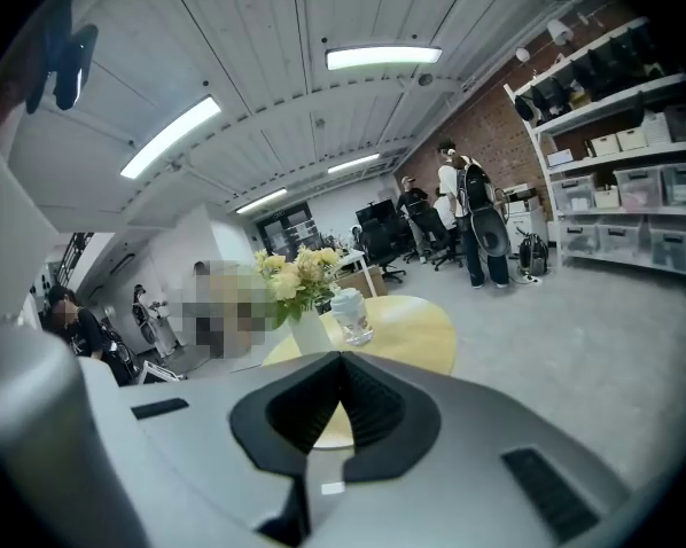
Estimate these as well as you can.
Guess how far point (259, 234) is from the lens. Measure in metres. 4.73 m
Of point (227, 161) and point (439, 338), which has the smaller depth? Point (439, 338)
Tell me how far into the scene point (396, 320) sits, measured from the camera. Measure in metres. 0.51 m
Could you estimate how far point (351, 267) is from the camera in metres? 3.62 m
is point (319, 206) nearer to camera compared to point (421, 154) No
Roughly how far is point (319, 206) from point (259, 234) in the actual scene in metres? 1.93 m
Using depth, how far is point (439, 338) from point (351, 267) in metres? 3.28 m
